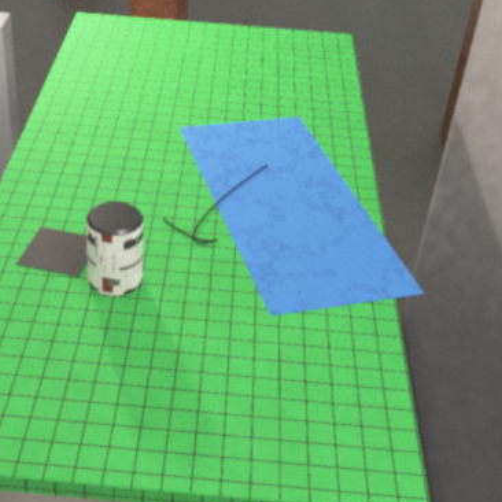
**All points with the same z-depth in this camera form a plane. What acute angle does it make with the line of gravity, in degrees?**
37°

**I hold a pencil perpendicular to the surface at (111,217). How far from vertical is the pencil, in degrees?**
0°

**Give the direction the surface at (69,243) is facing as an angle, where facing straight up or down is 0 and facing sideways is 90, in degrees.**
0°

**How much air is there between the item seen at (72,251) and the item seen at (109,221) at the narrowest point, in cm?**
1.4 centimetres

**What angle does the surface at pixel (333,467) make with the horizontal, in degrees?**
0°

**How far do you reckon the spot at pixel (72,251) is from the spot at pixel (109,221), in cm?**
14.2 centimetres

